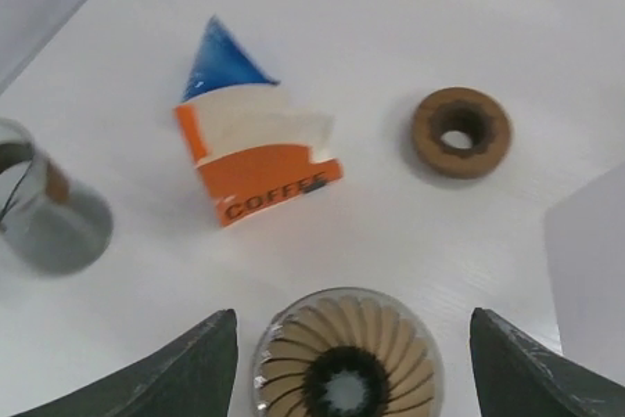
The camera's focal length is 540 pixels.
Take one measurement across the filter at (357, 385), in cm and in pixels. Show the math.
Physical size ≈ 11.1 cm
Endpoints: (254, 385), (441, 385)
Apparent size = 441 - 254 = 187 px
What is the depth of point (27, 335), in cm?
47.1
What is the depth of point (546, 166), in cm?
54.6
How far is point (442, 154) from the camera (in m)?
0.519
